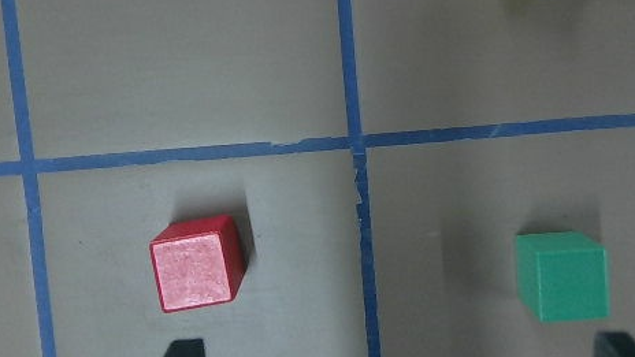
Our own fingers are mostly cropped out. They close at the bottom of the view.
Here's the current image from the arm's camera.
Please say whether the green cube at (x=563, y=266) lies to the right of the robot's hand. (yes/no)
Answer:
yes
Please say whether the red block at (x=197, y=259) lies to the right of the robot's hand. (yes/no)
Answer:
no
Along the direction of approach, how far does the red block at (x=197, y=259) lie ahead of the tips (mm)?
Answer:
251 mm
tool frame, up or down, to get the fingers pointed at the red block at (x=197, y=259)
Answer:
down
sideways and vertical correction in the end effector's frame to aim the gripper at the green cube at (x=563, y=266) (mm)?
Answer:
right by 133 mm and down by 71 mm
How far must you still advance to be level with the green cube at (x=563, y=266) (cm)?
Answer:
26.5 cm
